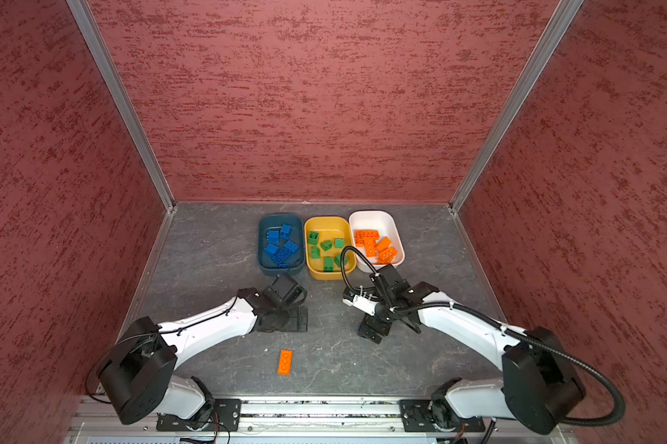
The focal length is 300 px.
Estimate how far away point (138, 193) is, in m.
1.053
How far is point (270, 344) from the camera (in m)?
0.880
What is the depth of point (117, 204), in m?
0.938
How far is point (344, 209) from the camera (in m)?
1.229
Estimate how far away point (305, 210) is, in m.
1.218
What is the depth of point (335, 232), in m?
1.127
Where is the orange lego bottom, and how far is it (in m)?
(285, 358), 0.844 m
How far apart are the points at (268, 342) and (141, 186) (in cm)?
70.1
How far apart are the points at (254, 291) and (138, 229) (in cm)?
64.1
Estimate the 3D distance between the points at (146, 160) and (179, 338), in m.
0.837
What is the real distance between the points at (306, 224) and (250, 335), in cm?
42.3
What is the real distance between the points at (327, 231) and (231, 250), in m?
0.367
